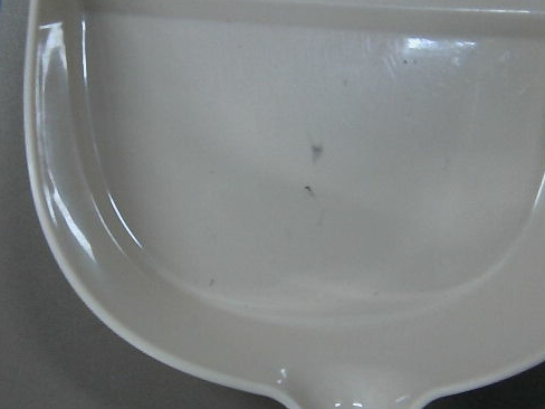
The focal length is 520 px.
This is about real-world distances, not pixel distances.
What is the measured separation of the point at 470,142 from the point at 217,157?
10.8 centimetres

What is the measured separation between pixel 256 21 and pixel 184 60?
3.4 centimetres

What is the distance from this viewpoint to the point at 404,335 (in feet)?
0.673

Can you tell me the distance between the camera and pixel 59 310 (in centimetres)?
20.9

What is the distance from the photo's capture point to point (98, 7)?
0.710ft

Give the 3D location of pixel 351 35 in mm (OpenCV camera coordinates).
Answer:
(33, -72, 225)

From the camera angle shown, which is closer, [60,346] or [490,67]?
[60,346]

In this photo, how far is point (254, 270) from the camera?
213mm

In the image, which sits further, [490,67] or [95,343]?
[490,67]

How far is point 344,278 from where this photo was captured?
21.6 cm

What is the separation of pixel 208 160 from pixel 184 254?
40 mm

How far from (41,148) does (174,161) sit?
2.02 inches

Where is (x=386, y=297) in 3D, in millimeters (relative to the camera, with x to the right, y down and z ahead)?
(47, 39, 215)

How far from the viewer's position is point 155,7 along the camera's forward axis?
21.8cm

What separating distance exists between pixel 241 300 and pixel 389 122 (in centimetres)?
9.7

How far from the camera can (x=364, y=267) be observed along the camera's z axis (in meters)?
0.217

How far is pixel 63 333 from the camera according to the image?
8.22 inches

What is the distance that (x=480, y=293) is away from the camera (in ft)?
0.707

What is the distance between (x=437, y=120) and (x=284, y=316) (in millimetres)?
105

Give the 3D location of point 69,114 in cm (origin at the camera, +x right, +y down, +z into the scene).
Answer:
(-8.1, -3.6, 20.8)
